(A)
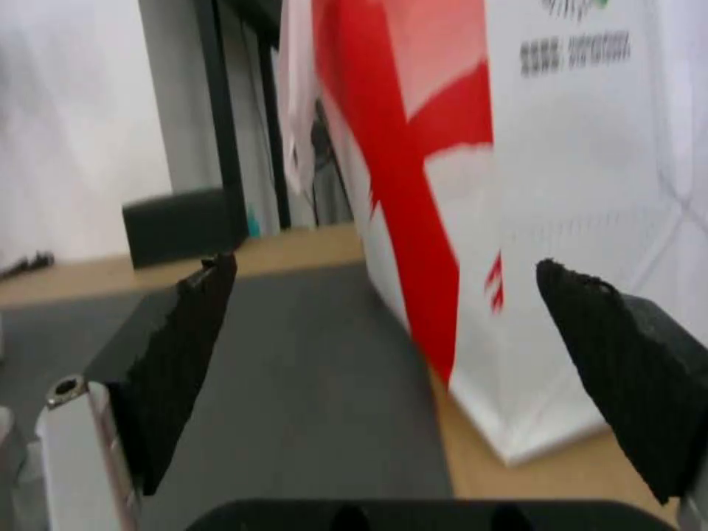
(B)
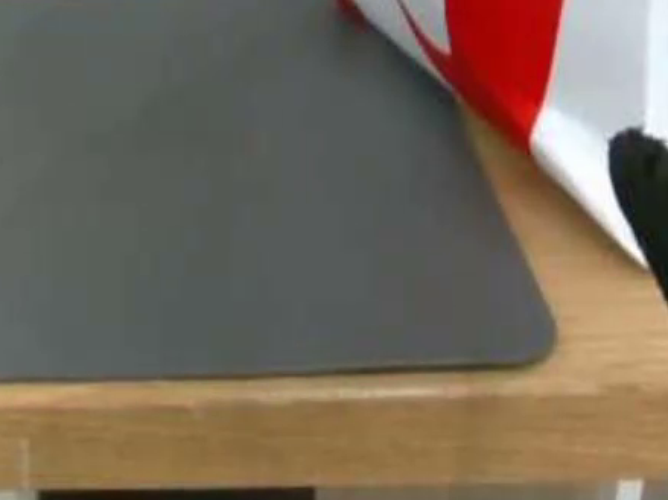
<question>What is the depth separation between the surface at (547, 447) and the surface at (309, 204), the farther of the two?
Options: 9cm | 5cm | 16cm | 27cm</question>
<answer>5cm</answer>
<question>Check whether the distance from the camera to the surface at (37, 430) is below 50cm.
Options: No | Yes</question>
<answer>Yes</answer>
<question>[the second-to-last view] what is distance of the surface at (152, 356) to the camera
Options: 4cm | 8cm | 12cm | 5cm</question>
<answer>8cm</answer>
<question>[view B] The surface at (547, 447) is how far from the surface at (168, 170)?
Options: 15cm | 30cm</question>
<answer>15cm</answer>
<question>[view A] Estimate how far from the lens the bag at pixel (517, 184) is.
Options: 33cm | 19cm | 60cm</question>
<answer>19cm</answer>
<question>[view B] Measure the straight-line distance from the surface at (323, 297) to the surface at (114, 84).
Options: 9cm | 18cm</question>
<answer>18cm</answer>
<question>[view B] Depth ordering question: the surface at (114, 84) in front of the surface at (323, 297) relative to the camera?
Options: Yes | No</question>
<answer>No</answer>
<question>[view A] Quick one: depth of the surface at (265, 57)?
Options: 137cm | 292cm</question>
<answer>137cm</answer>
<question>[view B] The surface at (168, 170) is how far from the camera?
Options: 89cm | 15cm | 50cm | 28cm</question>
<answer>28cm</answer>
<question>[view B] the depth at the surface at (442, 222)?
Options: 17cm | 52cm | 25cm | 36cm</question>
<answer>25cm</answer>
